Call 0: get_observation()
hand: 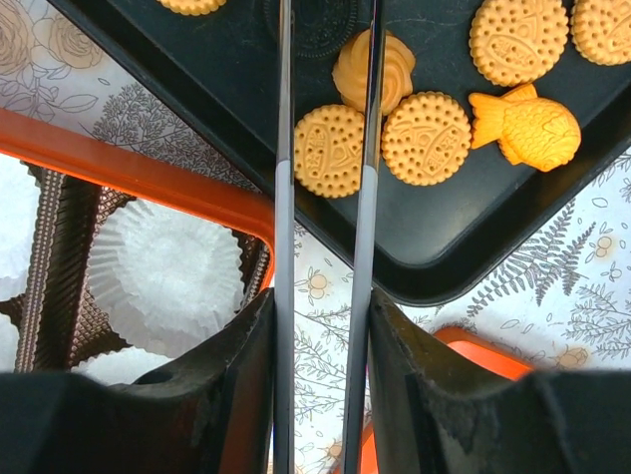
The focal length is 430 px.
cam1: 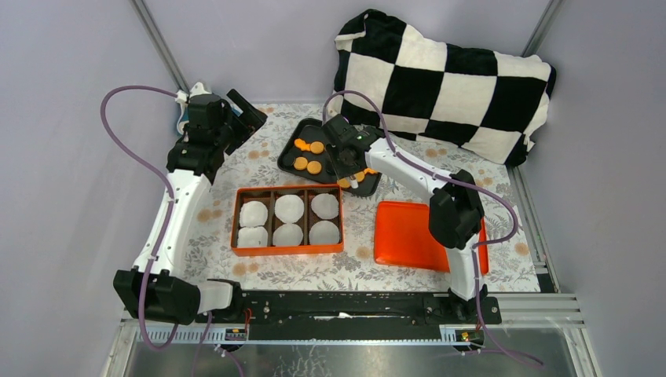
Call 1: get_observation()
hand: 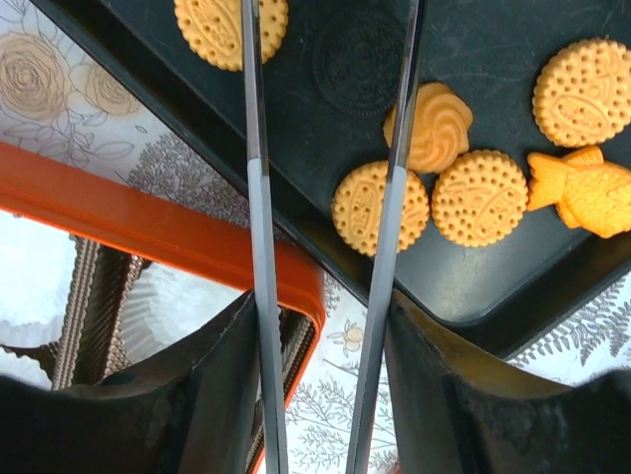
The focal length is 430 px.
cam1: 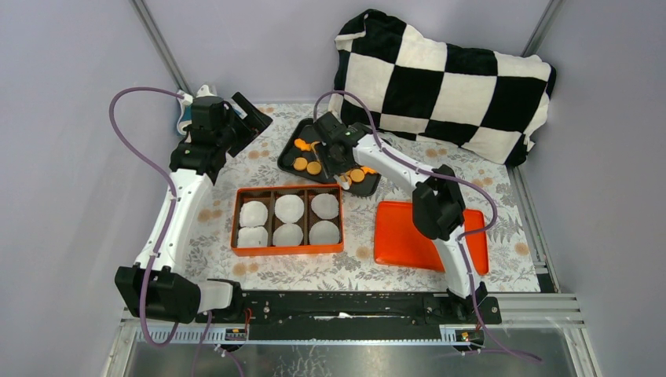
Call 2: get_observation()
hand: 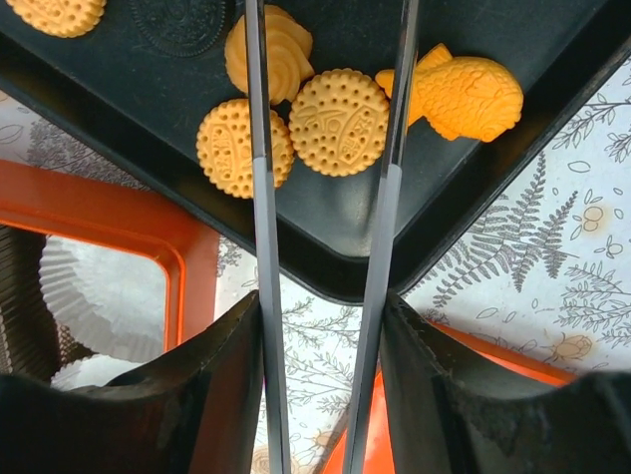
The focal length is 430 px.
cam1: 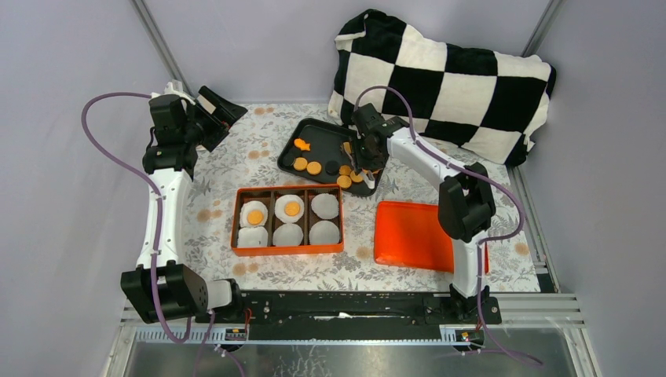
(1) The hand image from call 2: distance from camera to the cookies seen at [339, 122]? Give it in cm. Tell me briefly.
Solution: Approximately 19.9 centimetres.
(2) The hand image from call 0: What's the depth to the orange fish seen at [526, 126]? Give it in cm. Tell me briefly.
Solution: Approximately 22.0 centimetres.
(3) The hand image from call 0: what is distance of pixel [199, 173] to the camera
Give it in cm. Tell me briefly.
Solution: Roughly 24.2 centimetres.
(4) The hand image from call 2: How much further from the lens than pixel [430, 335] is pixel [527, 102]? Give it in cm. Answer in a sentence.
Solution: The gap is 9.4 centimetres.
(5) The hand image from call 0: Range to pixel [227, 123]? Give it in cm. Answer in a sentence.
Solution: It's about 23.0 centimetres away.
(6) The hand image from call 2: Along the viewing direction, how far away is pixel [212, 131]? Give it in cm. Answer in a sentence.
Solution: It's roughly 21.1 centimetres from the lens.
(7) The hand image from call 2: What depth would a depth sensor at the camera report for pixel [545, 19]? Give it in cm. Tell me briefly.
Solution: Close to 18.1 centimetres.
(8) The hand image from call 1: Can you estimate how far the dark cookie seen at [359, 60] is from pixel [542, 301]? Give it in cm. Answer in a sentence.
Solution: The distance is about 15.8 centimetres.
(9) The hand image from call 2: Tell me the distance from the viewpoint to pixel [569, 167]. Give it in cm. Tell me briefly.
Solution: Approximately 20.5 centimetres.
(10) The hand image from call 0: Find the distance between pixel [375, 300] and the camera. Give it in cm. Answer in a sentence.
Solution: It's roughly 12.7 centimetres from the lens.
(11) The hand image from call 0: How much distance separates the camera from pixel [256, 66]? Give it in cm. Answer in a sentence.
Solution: It's about 22.5 centimetres away.
